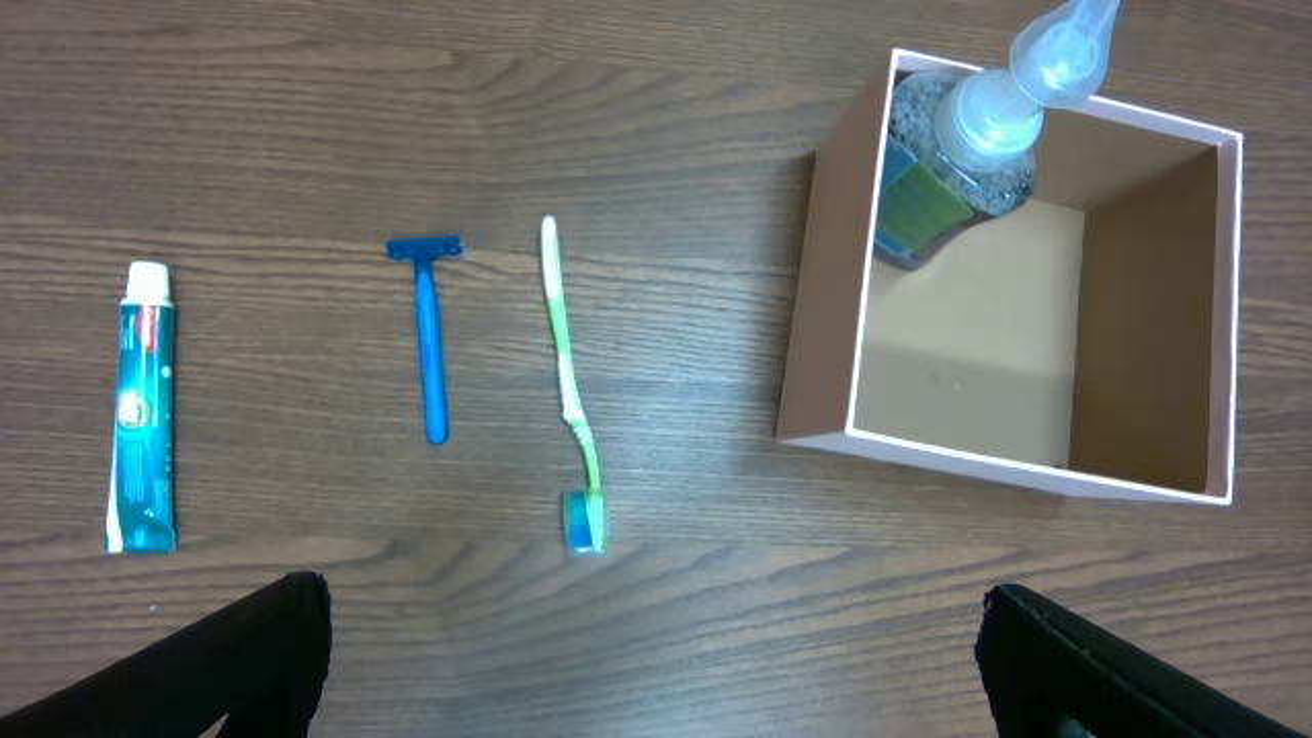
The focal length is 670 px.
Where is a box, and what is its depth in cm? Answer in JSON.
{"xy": [1021, 365], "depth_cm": 41.0}
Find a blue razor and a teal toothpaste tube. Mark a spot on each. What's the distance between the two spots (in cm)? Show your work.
Blue razor: at (417, 249), depth ≈ 36.9 cm
Teal toothpaste tube: at (138, 515), depth ≈ 32.9 cm
Offset in the image plane ≈ 18.8 cm
Depth offset = 36.9 - 32.9 = 4.0 cm
Total distance = sqrt(offset in the image plane^2 + depth offset^2) = sqrt(18.8^2 + 4.0^2) = 19.2 cm
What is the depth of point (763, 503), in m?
0.378
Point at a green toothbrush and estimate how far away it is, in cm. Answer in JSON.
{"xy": [581, 503], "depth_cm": 35.5}
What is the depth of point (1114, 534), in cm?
40.1
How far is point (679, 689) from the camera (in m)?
0.357
